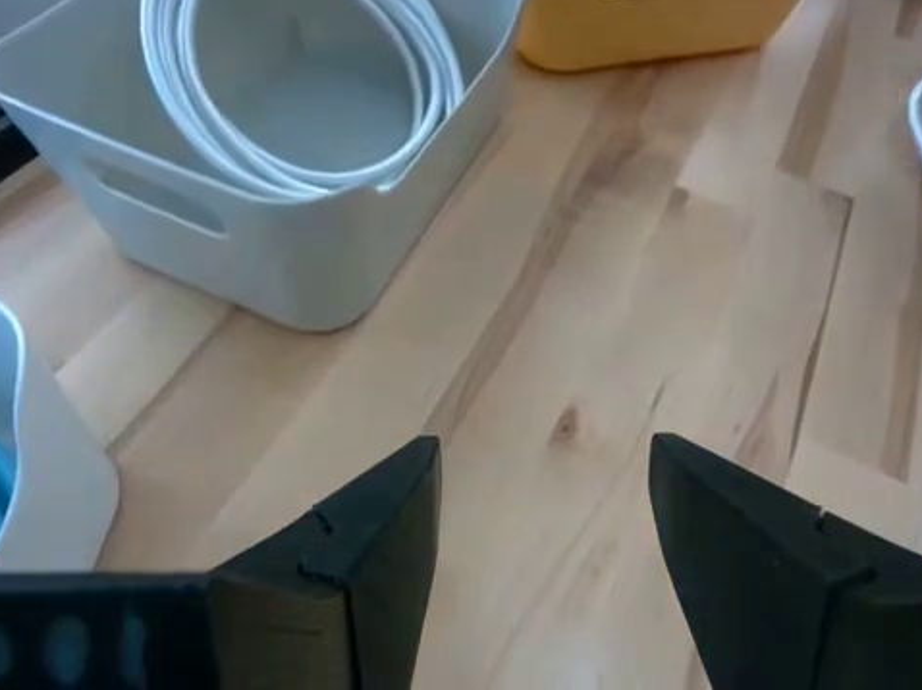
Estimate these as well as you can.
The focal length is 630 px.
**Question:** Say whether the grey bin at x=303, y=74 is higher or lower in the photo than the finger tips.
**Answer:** higher

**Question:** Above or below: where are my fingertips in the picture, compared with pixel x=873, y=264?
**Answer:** below

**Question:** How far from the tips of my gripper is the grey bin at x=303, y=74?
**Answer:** 0.305 meters

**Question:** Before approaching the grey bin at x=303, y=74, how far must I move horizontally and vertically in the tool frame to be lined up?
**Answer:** left by 0.111 meters and up by 0.081 meters

